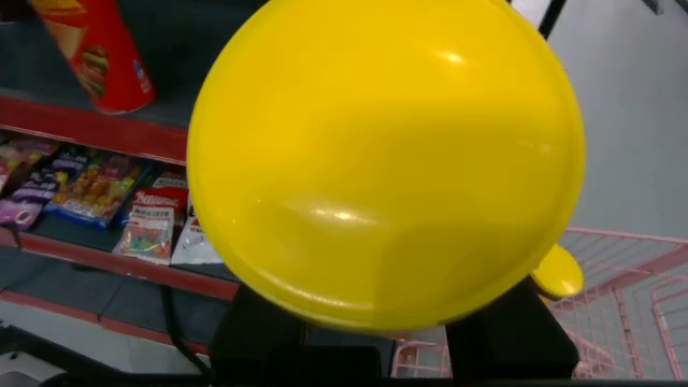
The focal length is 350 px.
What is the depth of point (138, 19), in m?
0.523
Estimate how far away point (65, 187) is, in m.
0.800
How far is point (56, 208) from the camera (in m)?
0.769
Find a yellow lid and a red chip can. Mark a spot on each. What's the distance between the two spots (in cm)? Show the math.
Yellow lid: at (557, 274), depth: about 40.3 cm
Red chip can: at (84, 23), depth: about 30.2 cm
Offset across the image: about 52.9 cm
Depth offset = 40.3 - 30.2 = 10.1 cm
Distance = sqrt(offset across the image^2 + depth offset^2) = sqrt(52.9^2 + 10.1^2) = 53.9 cm
